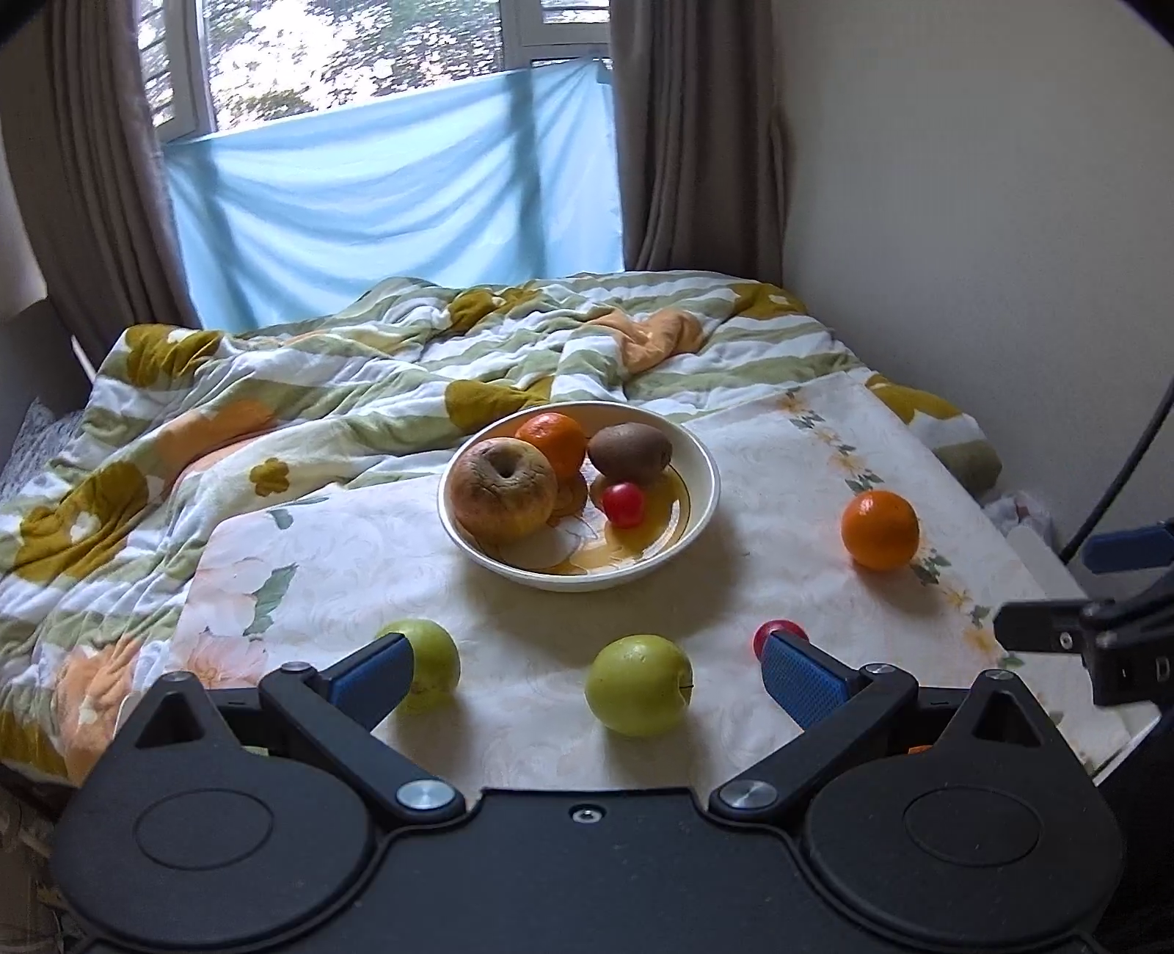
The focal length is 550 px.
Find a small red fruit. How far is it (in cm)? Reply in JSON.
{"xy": [624, 505], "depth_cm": 36.2}
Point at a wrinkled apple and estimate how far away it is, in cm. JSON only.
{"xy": [503, 490], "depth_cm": 32.8}
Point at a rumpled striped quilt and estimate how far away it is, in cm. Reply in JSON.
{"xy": [367, 368], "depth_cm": 90.3}
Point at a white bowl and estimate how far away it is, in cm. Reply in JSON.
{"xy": [701, 470], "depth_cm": 38.6}
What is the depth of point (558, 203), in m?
1.373
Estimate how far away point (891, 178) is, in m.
0.814
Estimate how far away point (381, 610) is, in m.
0.336
